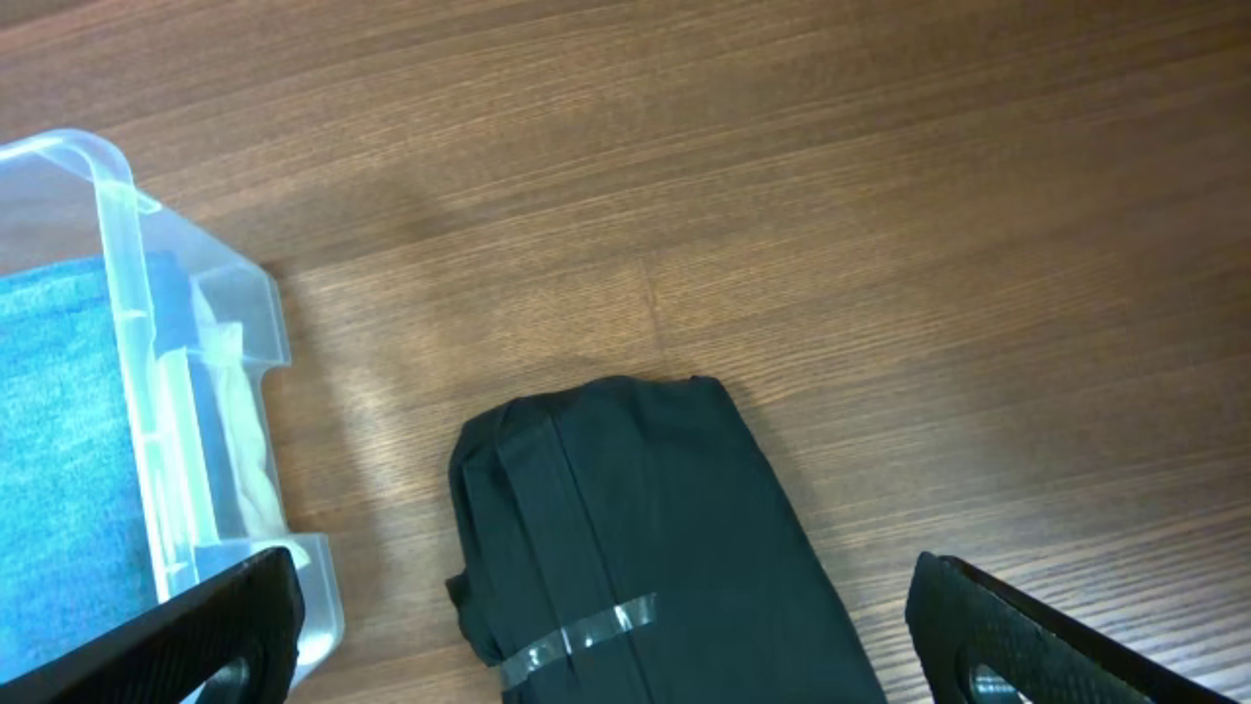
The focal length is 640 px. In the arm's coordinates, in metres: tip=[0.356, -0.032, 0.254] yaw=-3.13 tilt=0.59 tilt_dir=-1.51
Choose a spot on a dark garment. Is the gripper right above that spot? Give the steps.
Dark garment: at (618, 497)
Where the gripper would land: (637, 491)
Gap right in the picture ≈ -0.009 m
Gap up in the picture ≈ -0.003 m
Picture right, in the arm's axes = (cos(yaw), sin(yaw)) = (cos(-3.13), sin(-3.13)) = (-1.000, -0.012)
Picture up, in the arm's axes = (-sin(yaw), cos(yaw)) = (0.012, -1.000)
Move = gap right × picture right + gap up × picture up = -0.009 × (-1.000, -0.012) + (-0.003) × (0.012, -1.000) = (0.009, 0.003) m
Target = tip + move = (0.356, -0.032) + (0.009, 0.003) = (0.365, -0.029) m
Distance to move = √(0.009² + 0.003²) = 0.009 m
Lined up (within 0.02 m)? 0.009 < 0.02, so yes
